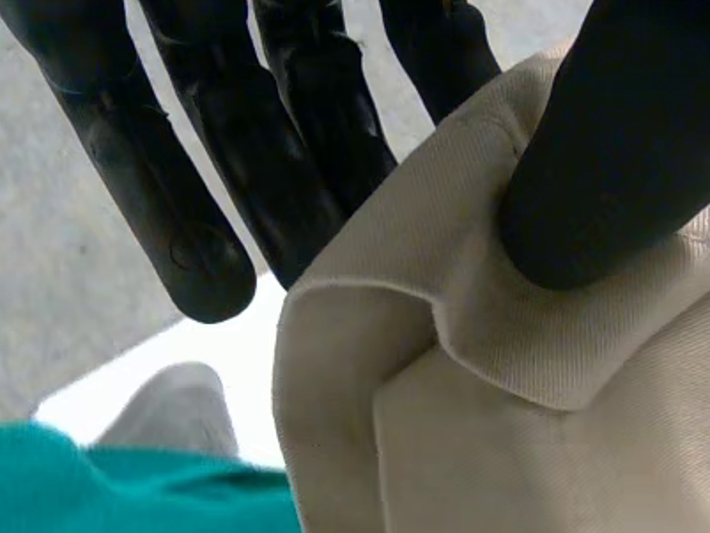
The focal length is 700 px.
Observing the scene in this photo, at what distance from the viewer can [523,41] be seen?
2.442ft

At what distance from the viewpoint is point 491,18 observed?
0.722m

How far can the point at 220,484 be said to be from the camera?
34.2cm

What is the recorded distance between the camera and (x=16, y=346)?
2.054ft

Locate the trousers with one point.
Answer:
(680, 496)

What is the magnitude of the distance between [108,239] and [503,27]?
44.7 cm

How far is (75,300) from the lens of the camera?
63.3 cm

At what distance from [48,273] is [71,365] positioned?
0.087 meters

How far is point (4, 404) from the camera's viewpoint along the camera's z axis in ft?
2.081

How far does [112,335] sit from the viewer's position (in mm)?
651

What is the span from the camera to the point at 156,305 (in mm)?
659

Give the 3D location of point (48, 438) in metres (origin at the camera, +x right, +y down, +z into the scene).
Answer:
(-0.143, 0.081, 0.330)

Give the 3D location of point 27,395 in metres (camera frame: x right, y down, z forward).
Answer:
(-0.295, 0.118, 0.638)
